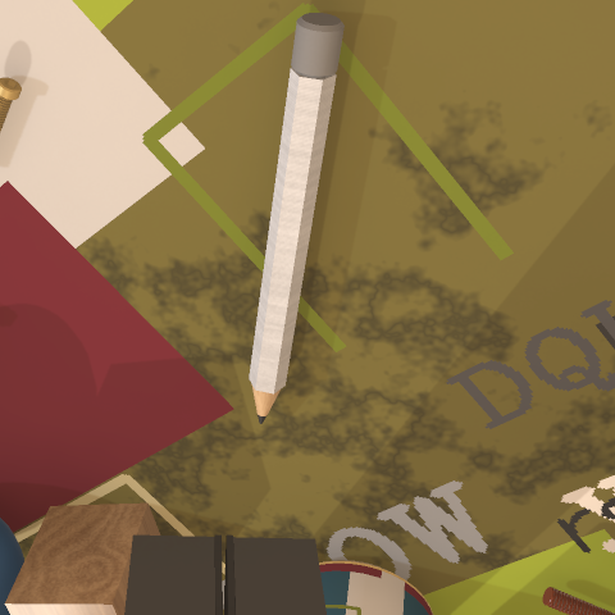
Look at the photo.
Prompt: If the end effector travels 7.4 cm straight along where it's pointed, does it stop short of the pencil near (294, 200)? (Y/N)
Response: Y

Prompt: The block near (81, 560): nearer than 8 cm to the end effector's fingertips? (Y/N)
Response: N

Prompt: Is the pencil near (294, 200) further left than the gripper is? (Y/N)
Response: N

